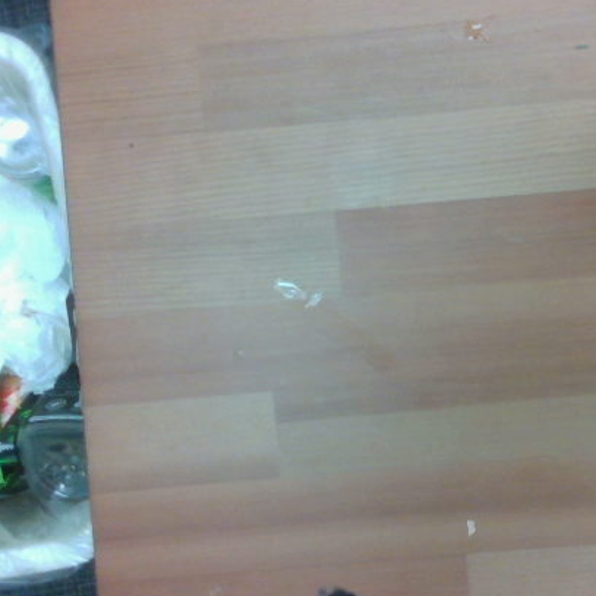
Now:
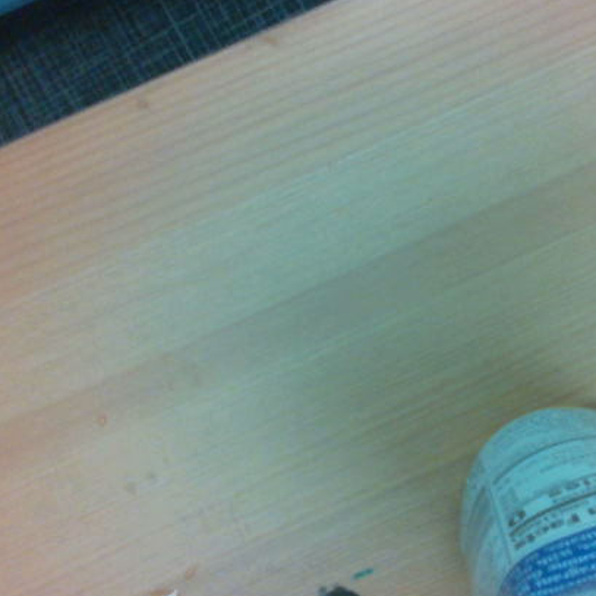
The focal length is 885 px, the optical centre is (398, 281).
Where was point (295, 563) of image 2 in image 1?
[545, 30]
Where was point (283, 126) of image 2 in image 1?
out of view
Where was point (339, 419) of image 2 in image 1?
out of view
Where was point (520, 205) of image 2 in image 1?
out of view
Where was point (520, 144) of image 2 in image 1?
out of view
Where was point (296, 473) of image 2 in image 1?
out of view
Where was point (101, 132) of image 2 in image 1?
out of view
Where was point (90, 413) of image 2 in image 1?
out of view
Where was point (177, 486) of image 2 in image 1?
out of view
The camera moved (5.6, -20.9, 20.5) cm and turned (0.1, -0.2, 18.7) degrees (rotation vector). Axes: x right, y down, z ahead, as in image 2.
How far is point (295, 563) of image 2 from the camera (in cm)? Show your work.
In image 1: (545, 30)
Lens distortion: small
Without the rotation = (545, 30) rotated by (-0.1, 0.2, -18.7) degrees = (460, -3)
Disparity in y = -3 - 563 = -566 px
Pixels from centre = -3 - 281 = -284 px
Depth = (focal length * move down - pixels from centre * move ahead) / disparity = (885 * (-20.9) - (-284) * 20.5) / (-566) = (-18496.5 - (-5822)) / (-566) = -12674.5 / (-566) = 22.4 cm
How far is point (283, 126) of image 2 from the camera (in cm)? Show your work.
In image 1: out of view, so can't triangulate
Depth by eye ≈ 22.6 cm
